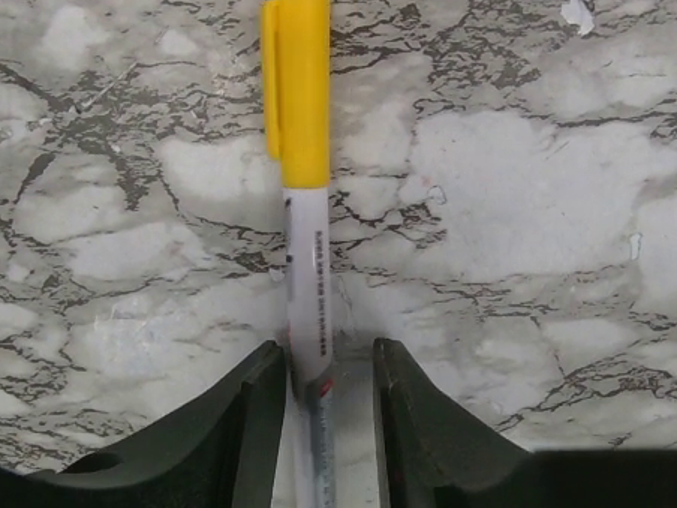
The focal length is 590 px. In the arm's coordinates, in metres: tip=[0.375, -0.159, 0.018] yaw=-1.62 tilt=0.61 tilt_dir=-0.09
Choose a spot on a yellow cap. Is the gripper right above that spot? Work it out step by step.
Yellow cap: at (295, 20)
Going straight down, the gripper lands at: (327, 352)
Gap right in the picture ~ -0.006 m
Gap up in the picture ~ 0.076 m
Picture right, in the arm's axes = (cos(yaw), sin(yaw)) = (cos(-1.62), sin(-1.62)) = (-0.049, -0.999)
Picture up, in the arm's axes = (-sin(yaw), cos(yaw)) = (0.999, -0.049)
Move = gap right * picture right + gap up * picture up = -0.006 * (-0.049, -0.999) + 0.076 * (0.999, -0.049) = (0.076, 0.002) m
Target = tip + move = (0.375, -0.159) + (0.076, 0.002) = (0.451, -0.157) m
Distance to move = sqrt(0.076**2 + 0.002**2) = 0.076 m
Lined up (within 0.02 m)? 0.076 >= 0.02, so no
